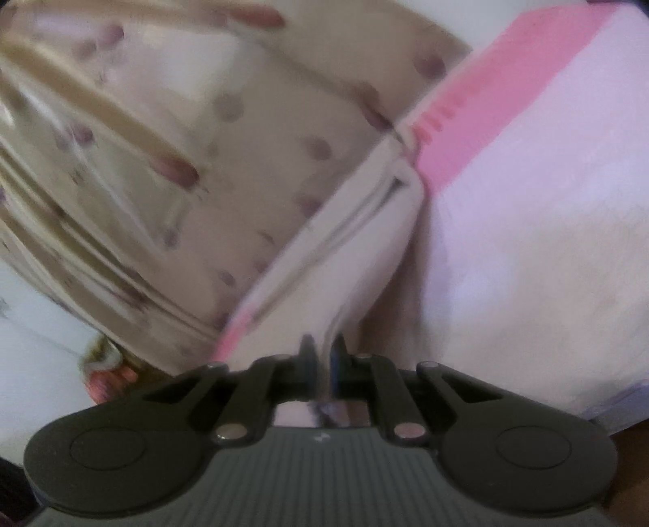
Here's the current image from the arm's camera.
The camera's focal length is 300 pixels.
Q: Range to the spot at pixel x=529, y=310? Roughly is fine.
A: 13 centimeters.
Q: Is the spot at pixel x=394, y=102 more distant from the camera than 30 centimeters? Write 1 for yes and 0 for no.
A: 1
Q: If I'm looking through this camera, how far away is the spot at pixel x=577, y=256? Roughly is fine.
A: 11 centimeters.
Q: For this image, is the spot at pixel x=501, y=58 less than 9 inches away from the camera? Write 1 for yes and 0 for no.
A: 0
